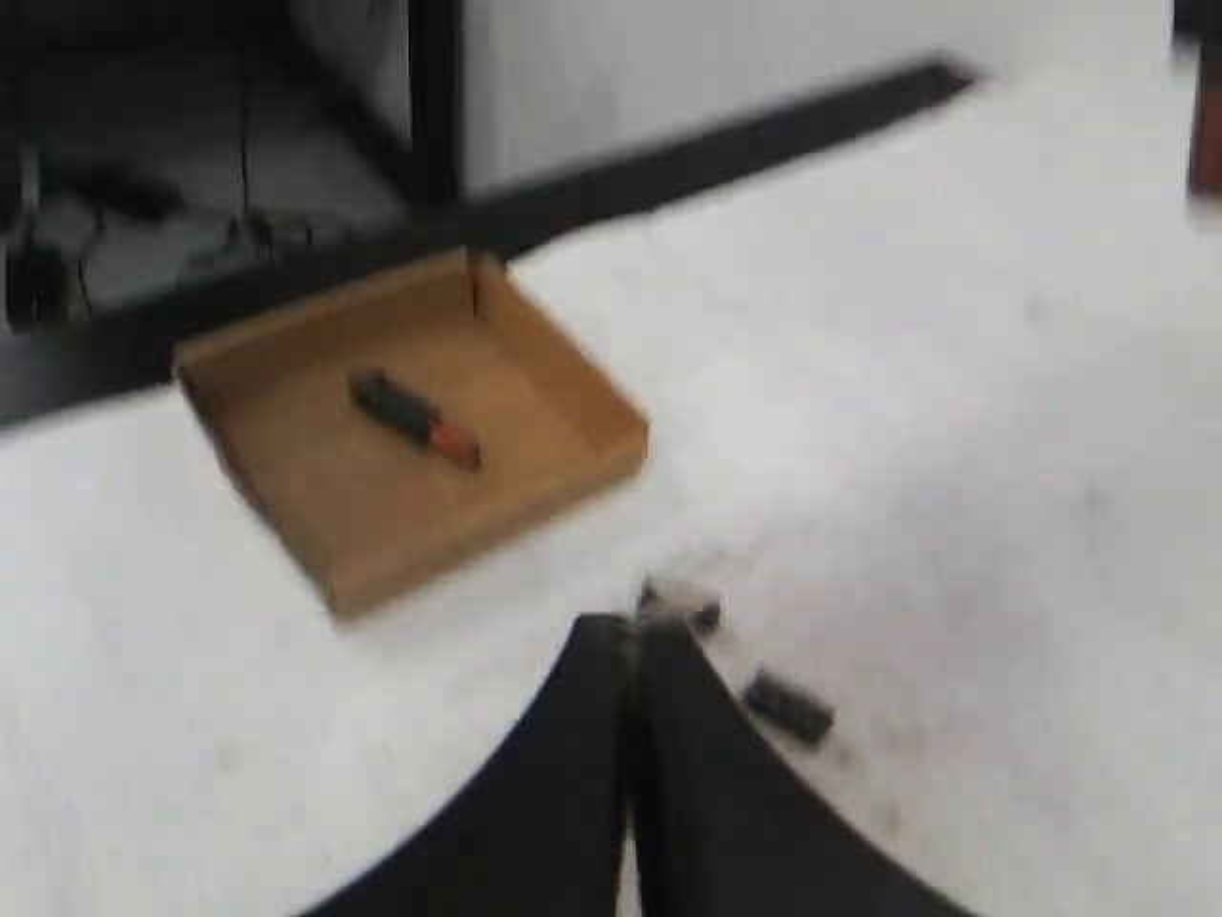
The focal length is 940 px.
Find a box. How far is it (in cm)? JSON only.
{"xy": [499, 526], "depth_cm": 39.4}
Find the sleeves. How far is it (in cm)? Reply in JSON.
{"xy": [789, 709], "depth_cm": 36.9}
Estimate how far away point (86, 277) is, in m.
1.546
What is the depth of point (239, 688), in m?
0.365
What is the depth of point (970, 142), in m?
0.683
